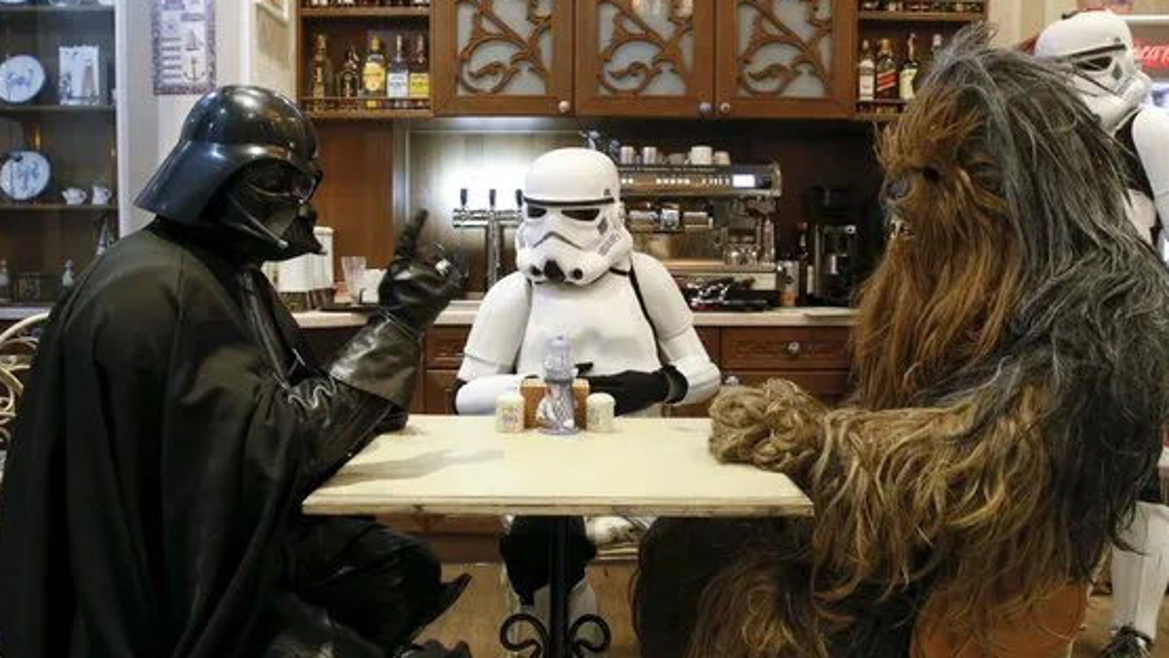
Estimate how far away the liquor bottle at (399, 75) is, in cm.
393.8
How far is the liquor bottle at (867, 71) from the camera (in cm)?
394.3
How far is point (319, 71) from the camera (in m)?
4.004
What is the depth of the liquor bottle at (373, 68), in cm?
394.9
